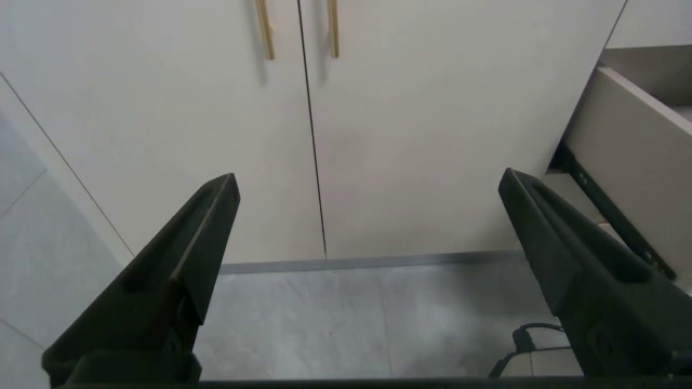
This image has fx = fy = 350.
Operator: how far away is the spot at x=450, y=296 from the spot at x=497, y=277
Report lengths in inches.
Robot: 5.2 inches.
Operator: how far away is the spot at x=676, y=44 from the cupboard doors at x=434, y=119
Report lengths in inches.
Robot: 13.1 inches.
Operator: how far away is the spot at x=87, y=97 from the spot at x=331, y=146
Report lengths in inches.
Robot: 13.9 inches.
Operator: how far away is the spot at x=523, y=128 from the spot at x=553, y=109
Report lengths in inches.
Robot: 1.8 inches.
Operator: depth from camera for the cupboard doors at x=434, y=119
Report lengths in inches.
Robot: 20.9 inches.
